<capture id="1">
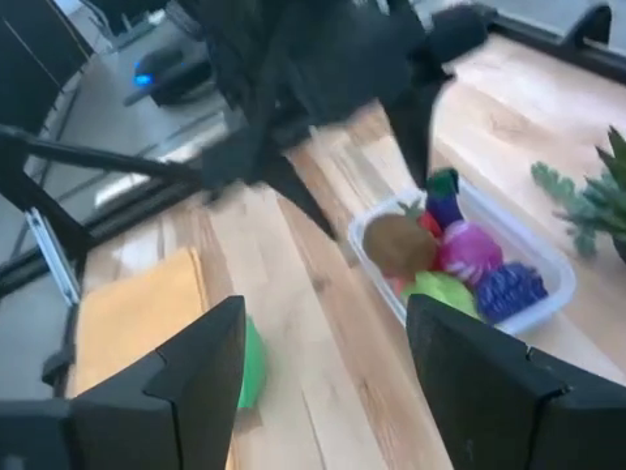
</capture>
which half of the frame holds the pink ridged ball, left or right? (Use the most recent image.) Right.
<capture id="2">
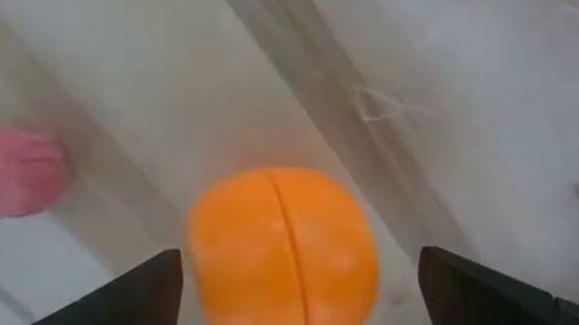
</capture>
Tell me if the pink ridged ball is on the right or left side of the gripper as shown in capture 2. Left.
